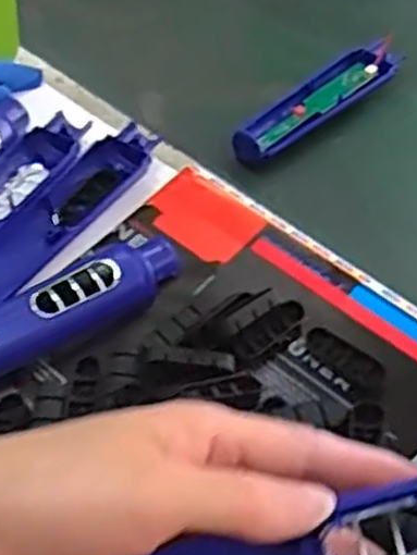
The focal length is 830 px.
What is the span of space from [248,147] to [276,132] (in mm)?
32

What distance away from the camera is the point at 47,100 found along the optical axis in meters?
0.590

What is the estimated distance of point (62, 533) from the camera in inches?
9.69

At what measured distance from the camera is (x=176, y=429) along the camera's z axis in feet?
0.877

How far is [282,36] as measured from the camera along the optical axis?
2.215 ft

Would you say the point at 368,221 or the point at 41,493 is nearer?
the point at 41,493

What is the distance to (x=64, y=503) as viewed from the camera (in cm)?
24.4

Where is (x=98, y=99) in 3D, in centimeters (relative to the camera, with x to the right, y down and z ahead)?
(-7.9, -12.8, 59.1)

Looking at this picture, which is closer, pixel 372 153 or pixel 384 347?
pixel 384 347

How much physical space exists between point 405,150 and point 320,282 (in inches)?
7.17

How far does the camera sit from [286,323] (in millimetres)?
457

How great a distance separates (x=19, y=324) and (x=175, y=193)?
14.0 cm

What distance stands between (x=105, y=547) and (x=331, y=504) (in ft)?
0.234

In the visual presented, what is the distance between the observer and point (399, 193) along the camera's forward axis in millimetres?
600

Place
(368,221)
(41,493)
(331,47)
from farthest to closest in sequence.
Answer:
(331,47), (368,221), (41,493)

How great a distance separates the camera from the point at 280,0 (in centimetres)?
71.7

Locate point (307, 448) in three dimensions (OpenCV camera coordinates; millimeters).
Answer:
(33, 57, 279)

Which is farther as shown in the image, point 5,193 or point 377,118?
point 377,118

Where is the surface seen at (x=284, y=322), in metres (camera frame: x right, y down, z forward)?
(0.042, 0.025, 0.457)

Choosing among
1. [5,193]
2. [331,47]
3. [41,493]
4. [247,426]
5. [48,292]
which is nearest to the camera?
[41,493]

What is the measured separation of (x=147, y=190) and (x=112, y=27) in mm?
189

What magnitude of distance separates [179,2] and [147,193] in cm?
23.6

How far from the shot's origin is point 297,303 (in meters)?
0.464
